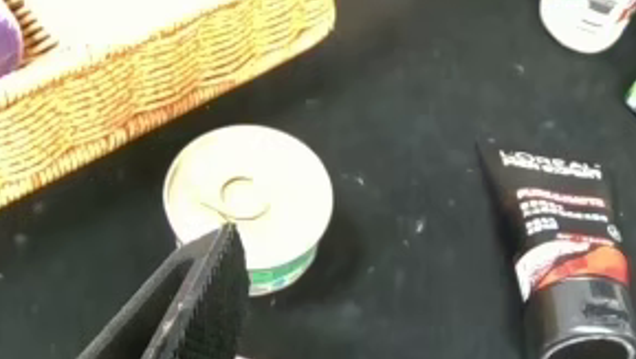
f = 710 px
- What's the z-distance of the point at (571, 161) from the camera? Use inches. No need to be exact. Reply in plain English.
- The camera is separated from the point at (571, 161) by 14 inches.
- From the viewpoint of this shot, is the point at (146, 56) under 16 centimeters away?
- No
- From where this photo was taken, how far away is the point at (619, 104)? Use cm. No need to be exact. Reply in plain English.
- Measured from the camera, the point at (619, 104) is 39 centimeters away.
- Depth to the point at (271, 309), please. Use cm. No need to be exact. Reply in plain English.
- The point at (271, 309) appears at a camera distance of 31 centimeters.
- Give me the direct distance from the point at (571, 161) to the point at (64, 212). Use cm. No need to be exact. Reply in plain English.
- Between the point at (571, 161) and the point at (64, 212), the distance is 24 centimeters.
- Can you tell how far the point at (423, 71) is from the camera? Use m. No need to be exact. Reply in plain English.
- Along the camera's viewing axis, the point at (423, 71) is 0.39 meters out.
